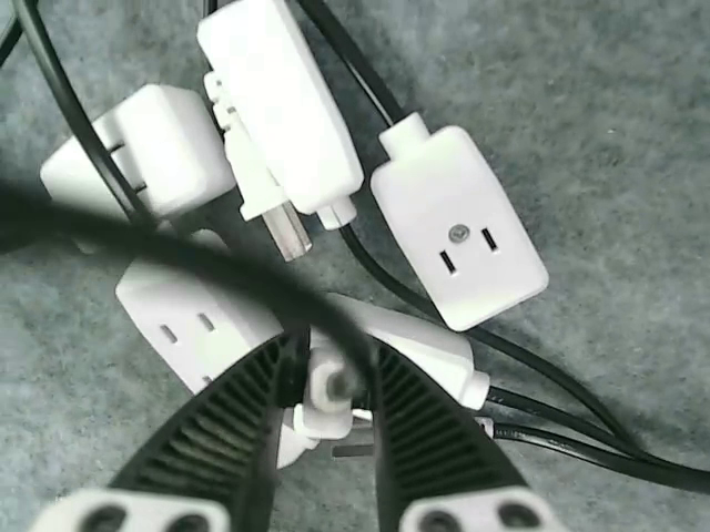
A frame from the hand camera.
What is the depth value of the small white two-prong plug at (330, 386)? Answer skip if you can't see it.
0.120 m
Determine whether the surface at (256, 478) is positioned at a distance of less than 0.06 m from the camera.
no
